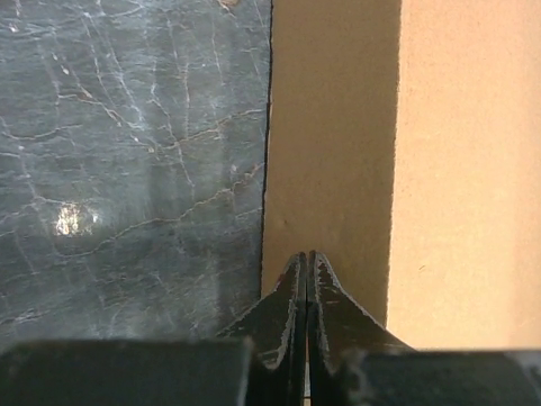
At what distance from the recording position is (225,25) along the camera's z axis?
0.163 metres

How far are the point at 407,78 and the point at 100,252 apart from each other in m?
0.110

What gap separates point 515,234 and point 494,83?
0.074 metres

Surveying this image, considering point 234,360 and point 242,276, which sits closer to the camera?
point 234,360

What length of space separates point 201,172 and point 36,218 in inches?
2.12

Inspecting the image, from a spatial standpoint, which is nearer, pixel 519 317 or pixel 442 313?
pixel 442 313

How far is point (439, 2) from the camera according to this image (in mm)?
148

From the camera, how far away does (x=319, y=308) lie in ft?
0.324

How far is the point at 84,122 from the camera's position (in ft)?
0.437

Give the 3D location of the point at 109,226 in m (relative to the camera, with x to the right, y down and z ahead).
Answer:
(-0.049, 0.007, 0.139)

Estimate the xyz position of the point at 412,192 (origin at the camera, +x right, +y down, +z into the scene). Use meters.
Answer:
(0.047, -0.003, 0.141)

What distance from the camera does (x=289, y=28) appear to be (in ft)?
0.555

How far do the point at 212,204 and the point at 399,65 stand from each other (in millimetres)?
80

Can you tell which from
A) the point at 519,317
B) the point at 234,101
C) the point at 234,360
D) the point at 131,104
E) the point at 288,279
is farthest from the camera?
the point at 519,317

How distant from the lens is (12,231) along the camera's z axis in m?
0.123

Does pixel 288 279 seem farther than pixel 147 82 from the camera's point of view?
No

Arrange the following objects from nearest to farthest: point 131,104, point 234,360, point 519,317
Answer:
point 234,360
point 131,104
point 519,317

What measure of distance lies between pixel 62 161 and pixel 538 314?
24.3 centimetres

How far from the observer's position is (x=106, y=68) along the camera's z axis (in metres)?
0.136

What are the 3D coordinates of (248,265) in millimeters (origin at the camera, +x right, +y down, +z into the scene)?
(-9, 25, 174)

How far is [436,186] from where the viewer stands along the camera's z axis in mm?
152

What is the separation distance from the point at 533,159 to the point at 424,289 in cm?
11.9

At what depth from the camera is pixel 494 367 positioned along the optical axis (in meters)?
0.032
